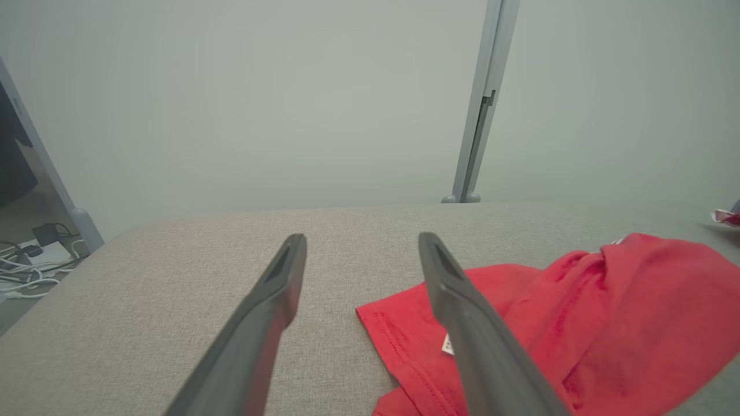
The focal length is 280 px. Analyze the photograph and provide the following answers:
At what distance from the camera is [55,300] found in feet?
0.920

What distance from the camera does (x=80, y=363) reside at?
0.711 ft

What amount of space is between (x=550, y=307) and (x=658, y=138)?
36.44 inches

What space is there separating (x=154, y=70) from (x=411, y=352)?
27.77 inches

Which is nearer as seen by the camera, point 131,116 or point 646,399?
point 646,399

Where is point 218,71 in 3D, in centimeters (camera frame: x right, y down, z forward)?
(-30.8, -30.9, 56.9)

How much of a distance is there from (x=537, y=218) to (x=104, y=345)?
1.717 feet

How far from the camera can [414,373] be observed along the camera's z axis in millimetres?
196

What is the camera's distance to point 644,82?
2.153ft

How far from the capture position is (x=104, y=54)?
527 millimetres

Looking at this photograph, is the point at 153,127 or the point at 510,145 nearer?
the point at 153,127

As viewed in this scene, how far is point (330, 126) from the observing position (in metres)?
0.647

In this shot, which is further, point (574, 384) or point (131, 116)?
point (131, 116)

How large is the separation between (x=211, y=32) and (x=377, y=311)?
0.615m

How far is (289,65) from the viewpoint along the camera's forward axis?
0.576 meters

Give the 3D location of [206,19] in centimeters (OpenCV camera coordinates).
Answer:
(-30.8, -38.7, 51.9)

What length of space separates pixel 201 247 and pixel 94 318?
123mm

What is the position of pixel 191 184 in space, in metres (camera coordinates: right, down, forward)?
(-0.436, -0.093, 0.688)

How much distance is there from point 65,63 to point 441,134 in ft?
2.632

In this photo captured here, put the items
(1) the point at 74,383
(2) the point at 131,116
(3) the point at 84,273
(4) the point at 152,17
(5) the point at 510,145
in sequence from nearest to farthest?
1. (1) the point at 74,383
2. (3) the point at 84,273
3. (4) the point at 152,17
4. (2) the point at 131,116
5. (5) the point at 510,145

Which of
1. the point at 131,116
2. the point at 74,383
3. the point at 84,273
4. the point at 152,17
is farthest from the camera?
the point at 131,116

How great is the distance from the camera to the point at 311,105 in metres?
0.621

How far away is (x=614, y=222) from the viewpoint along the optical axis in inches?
16.27
